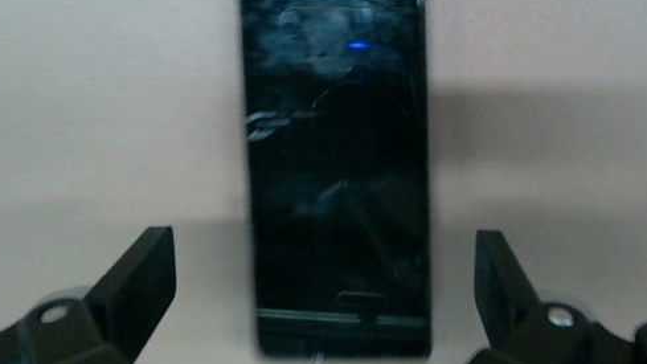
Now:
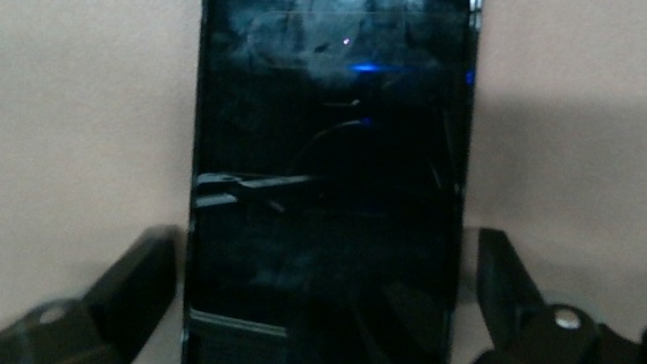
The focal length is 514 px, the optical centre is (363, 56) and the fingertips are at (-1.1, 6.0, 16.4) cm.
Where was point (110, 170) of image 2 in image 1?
[183, 153]
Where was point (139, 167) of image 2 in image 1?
[204, 148]
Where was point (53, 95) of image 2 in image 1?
[138, 107]
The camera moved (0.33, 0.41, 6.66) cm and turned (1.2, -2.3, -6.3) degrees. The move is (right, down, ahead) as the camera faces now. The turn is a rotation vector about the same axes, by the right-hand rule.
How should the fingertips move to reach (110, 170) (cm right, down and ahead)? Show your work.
Match in image 1: (183, 153)
Lens distortion: small
With the camera's turn undone = (183, 153) rotated by (-1.2, 2.3, 6.3) degrees = (195, 144)
Shift in x = 195 - 110 = 85 px
Pixels from centre = 195 - 363 = -168 px
Depth = (focal length * move right - pixels from centre * move ahead) / shift = (514 * 0.33 - (-168) * 6.66) / 85 = (169.62 - (-1118.88)) / 85 = 1288.5 / 85 = 15.2 cm
Right of the camera = (x - centre x) * depth / focal length = (110 - 363) * 15.2 / 514 = -7.5 cm
Down from the camera = (y - centre y) * depth / focal length = (170 - 56) * 15.2 / 514 = 3.4 cm
Offset = (right, down, depth) - fingertips = (-7.5, 3.4, 15.2) - (-1.1, 6.0, 16.4) = (-6.4, -2.6, -1.2) cm
Would the fingertips close on that exact spot? no
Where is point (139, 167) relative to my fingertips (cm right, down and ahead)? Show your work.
Match in image 1: (204, 148)
Lens distortion: small
With the camera's turn undone = (204, 148) rotated by (-1.2, 2.3, 6.3) degrees = (216, 141)
Shift in x = 216 - 139 = 77 px
Pixels from centre = 216 - 363 = -147 px
Depth = (focal length * move right - pixels from centre * move ahead) / shift = (514 * 0.33 - (-147) * 6.66) / 77 = (169.62 - (-979.02)) / 77 = 1148.64 / 77 = 14.9 cm
Right of the camera = (x - centre x) * depth / focal length = (139 - 363) * 14.9 / 514 = -6.5 cm
Down from the camera = (y - centre y) * depth / focal length = (167 - 56) * 14.9 / 514 = 3.2 cm
Offset = (right, down, depth) - fingertips = (-6.5, 3.2, 14.9) - (-1.1, 6.0, 16.4) = (-5.4, -2.8, -1.5) cm
Would the fingertips close on that exact spot? no
